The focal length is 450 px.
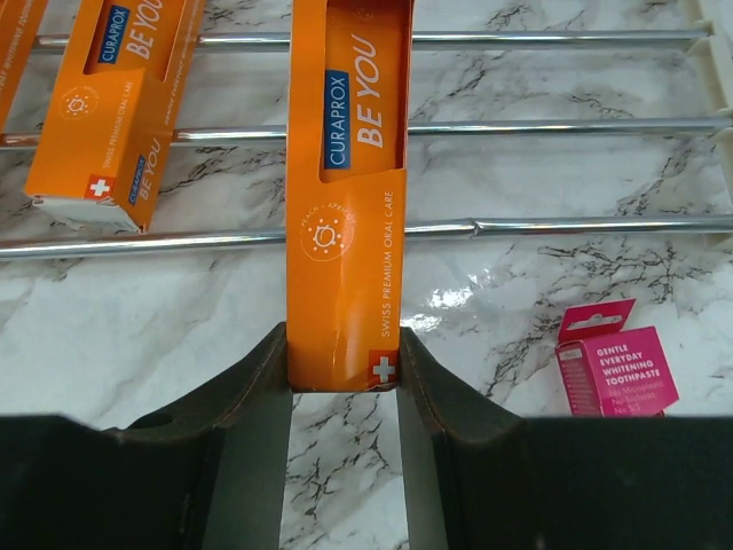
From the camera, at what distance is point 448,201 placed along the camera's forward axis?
0.253m

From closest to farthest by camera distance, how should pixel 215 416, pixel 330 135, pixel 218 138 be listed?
pixel 215 416 < pixel 330 135 < pixel 218 138

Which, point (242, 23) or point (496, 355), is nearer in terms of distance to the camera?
point (496, 355)

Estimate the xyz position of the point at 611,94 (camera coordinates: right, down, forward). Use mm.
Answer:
(151, -116, 277)

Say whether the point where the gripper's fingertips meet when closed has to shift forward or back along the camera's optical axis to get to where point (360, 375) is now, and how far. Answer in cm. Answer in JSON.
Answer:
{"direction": "back", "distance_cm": 2.8}

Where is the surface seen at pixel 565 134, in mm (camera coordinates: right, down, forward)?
(109, -81, 248)

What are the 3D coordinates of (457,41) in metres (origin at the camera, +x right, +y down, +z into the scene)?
(0.049, -0.134, 0.249)

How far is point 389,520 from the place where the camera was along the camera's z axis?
21.0 centimetres

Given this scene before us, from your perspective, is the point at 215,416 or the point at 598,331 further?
the point at 598,331

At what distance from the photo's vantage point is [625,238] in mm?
253

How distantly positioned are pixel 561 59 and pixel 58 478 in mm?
327

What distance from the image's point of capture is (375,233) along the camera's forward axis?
0.411 ft

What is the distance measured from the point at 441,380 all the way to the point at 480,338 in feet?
0.480

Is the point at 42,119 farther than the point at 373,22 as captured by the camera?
Yes

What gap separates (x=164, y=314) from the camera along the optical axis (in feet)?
0.747

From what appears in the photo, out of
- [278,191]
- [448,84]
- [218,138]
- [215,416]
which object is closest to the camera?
[215,416]

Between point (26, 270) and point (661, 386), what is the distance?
314 mm

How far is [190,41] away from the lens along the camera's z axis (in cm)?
22.6

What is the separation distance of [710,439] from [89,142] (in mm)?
209

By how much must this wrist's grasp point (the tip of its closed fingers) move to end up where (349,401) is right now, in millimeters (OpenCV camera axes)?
(-3, 41, 73)

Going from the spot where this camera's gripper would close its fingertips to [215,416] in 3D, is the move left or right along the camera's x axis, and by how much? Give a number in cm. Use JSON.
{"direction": "left", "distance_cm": 2.0}

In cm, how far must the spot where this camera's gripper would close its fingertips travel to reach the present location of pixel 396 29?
10.5

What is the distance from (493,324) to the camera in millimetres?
236

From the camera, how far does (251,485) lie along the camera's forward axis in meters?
0.071

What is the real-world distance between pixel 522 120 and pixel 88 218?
0.720 feet

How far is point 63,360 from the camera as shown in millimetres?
219

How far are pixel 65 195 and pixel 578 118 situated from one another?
0.272 meters
